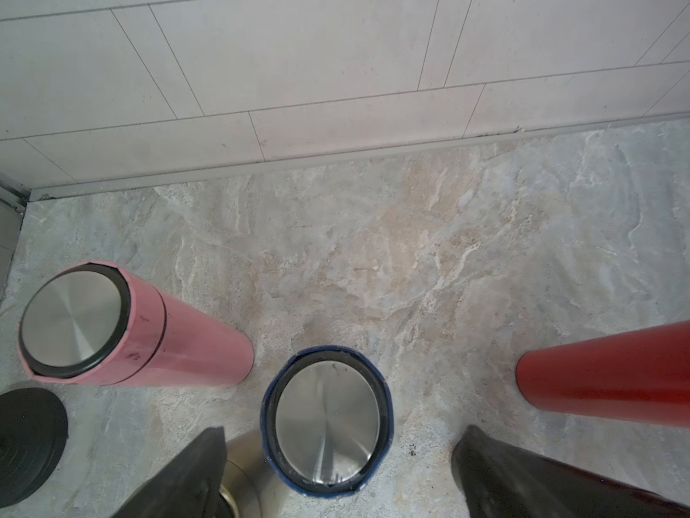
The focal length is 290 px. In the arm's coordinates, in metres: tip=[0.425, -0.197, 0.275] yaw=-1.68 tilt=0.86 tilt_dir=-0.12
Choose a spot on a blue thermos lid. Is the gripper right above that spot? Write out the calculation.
Blue thermos lid: pixel (327, 417)
Spot straight below the gripper: (341, 424)
Error right in the image ≈ -0.007 m
Error up in the image ≈ 0.003 m
Image right, in the arm's axes = (cos(yaw), sin(yaw)) = (cos(-1.68), sin(-1.68)) = (-0.109, -0.994)
Image up, in the arm's axes = (-sin(yaw), cos(yaw)) = (0.994, -0.109)
Move = error right × image right + error up × image up = -0.007 × (-0.109, -0.994) + 0.003 × (0.994, -0.109) = (0.004, 0.007) m
Goal = tip + move = (0.425, -0.197) + (0.004, 0.007) = (0.429, -0.190) m
Length of the move = √(0.004² + 0.007²) = 0.008 m
Lined up (within 0.02 m)? 0.008 < 0.02, so yes
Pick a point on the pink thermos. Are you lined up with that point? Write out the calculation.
Pink thermos: pixel (136, 333)
Spot straight below the gripper: (341, 424)
Error right in the image ≈ -0.112 m
Error up in the image ≈ 0.043 m
Image right, in the arm's axes = (cos(yaw), sin(yaw)) = (cos(-1.68), sin(-1.68)) = (-0.109, -0.994)
Image up, in the arm's axes = (-sin(yaw), cos(yaw)) = (0.994, -0.109)
Move = error right × image right + error up × image up = -0.112 × (-0.109, -0.994) + 0.043 × (0.994, -0.109) = (0.055, 0.107) m
Goal = tip + move = (0.425, -0.197) + (0.055, 0.107) = (0.480, -0.090) m
Length of the move = √(0.055² + 0.107²) = 0.120 m
Lined up (within 0.02 m)? 0.120 ≥ 0.02, so no
